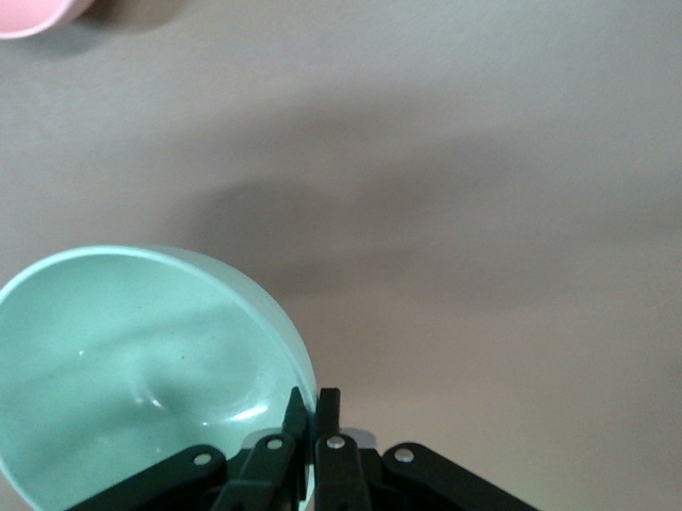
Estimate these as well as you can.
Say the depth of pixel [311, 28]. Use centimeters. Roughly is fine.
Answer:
26
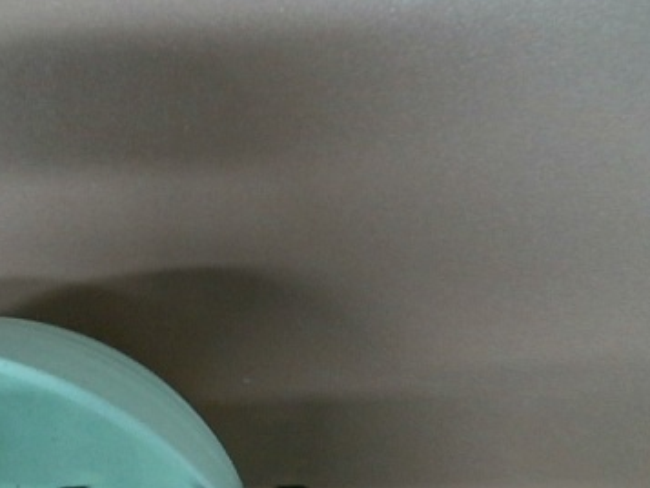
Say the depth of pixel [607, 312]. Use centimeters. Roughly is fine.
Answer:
18
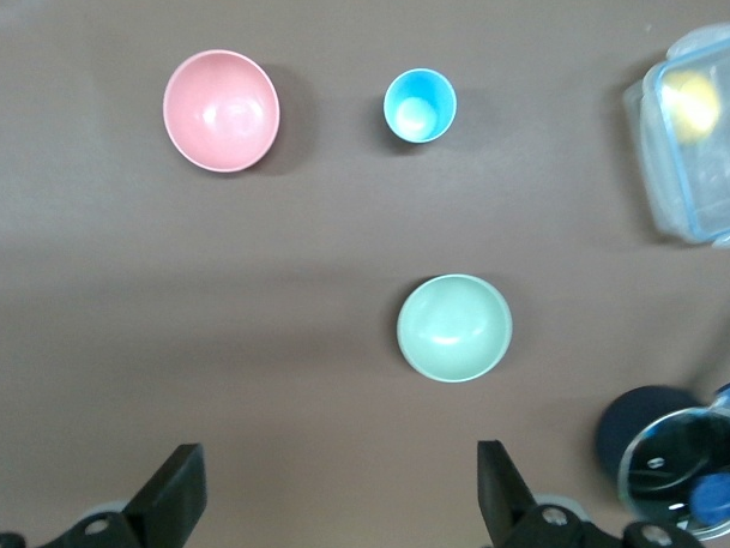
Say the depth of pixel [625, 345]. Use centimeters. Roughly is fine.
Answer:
61
